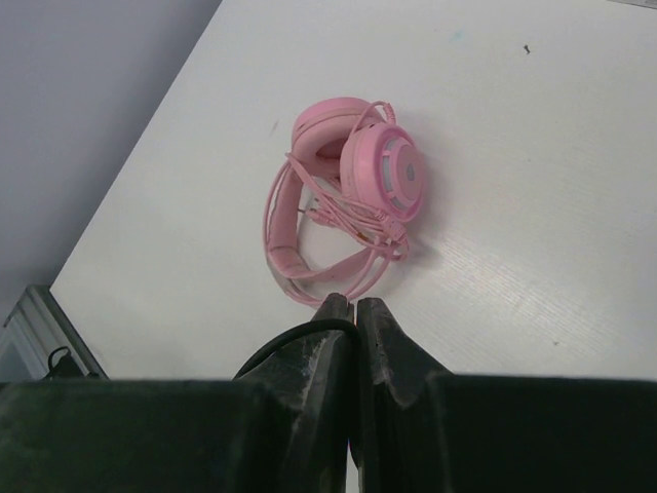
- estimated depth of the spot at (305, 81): 59.7 centimeters
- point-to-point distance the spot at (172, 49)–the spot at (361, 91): 41.7 centimeters
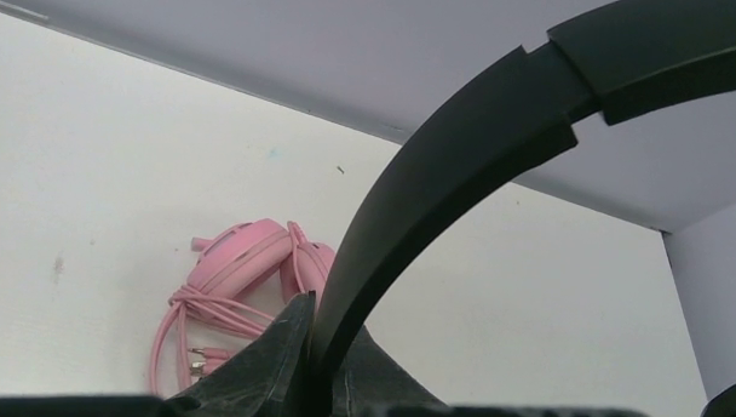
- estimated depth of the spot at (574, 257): 75.7 centimeters
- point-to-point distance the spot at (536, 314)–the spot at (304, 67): 42.2 centimeters
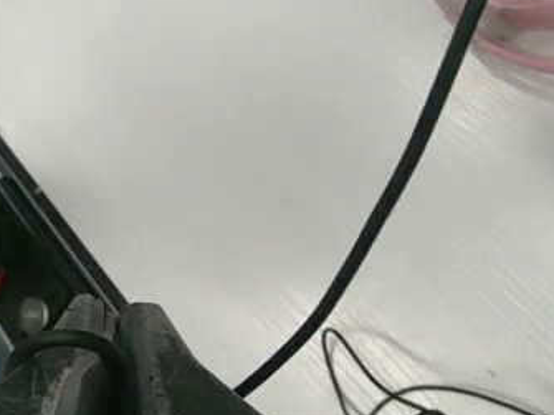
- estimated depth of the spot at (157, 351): 10.7 centimeters
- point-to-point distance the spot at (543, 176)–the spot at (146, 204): 25.6 centimeters
